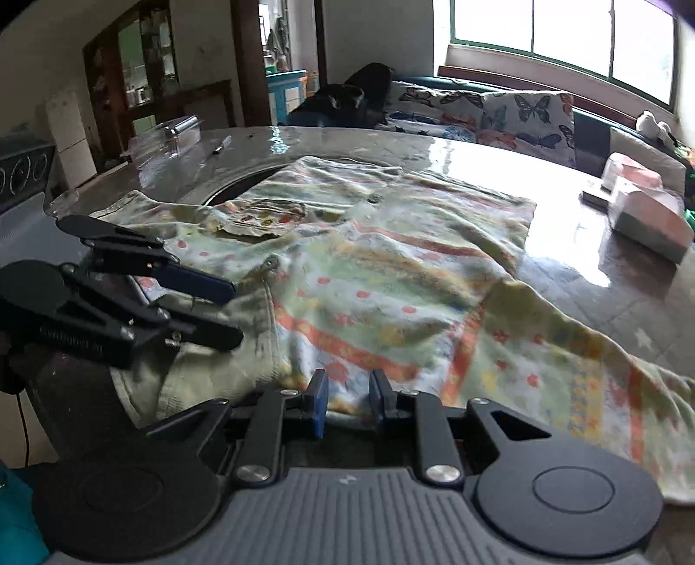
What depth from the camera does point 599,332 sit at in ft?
0.570

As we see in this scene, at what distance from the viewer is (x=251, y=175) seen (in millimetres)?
436

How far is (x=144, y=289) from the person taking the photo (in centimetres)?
22.5

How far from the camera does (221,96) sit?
7.459 ft

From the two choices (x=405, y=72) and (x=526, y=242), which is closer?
(x=526, y=242)

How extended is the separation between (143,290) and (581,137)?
2105 mm

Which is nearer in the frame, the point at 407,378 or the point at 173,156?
the point at 407,378

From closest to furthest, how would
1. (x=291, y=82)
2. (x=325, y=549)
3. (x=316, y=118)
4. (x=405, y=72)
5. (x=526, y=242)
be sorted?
(x=325, y=549), (x=526, y=242), (x=316, y=118), (x=405, y=72), (x=291, y=82)

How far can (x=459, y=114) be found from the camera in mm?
1531

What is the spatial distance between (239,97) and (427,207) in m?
2.743

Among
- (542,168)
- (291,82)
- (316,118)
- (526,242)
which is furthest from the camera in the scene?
(291,82)

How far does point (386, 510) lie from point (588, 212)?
45.5cm

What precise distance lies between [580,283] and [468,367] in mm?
157

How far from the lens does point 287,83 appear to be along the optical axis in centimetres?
289.6

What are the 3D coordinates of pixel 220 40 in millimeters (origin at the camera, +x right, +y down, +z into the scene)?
(-1082, -2226, 1914)

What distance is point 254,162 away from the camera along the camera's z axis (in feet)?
1.572

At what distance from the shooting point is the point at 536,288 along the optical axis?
22.6cm

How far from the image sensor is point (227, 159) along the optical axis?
1.664 ft

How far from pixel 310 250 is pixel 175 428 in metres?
0.193

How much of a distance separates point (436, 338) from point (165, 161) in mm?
665

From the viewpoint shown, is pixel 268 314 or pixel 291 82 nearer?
pixel 268 314

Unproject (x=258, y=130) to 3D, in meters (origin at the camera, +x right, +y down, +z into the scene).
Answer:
(-0.208, -0.403, 0.665)

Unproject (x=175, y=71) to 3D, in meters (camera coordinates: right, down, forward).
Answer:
(-1.686, -2.262, 2.228)
